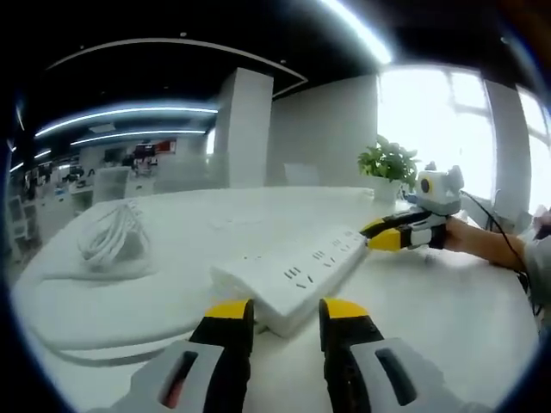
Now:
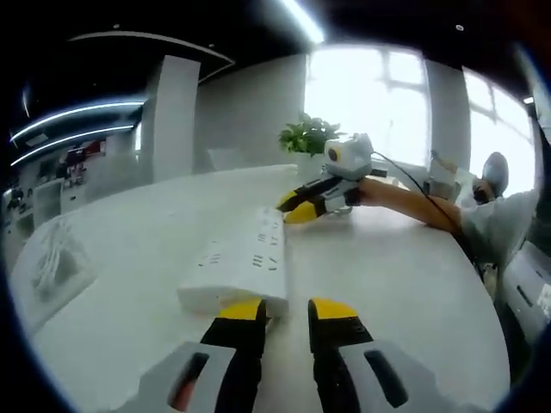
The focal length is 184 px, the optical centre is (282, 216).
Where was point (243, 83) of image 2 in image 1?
[316, 100]
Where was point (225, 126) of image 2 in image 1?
[299, 142]
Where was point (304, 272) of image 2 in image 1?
[398, 296]
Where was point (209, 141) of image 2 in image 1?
[282, 156]
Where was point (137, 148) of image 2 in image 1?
[209, 153]
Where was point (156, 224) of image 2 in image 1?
[240, 228]
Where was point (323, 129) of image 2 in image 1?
[400, 155]
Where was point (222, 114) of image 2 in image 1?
[296, 131]
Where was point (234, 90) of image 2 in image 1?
[308, 107]
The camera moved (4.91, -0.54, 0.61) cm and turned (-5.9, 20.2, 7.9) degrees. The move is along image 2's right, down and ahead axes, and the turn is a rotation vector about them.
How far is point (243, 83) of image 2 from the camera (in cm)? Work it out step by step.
In image 1: (316, 100)
Lens distortion: too large to triangulate
Estimated depth ≈ 254.7 cm
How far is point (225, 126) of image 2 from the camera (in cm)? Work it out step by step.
In image 1: (299, 142)
Lens distortion: too large to triangulate
Estimated depth ≈ 299.4 cm
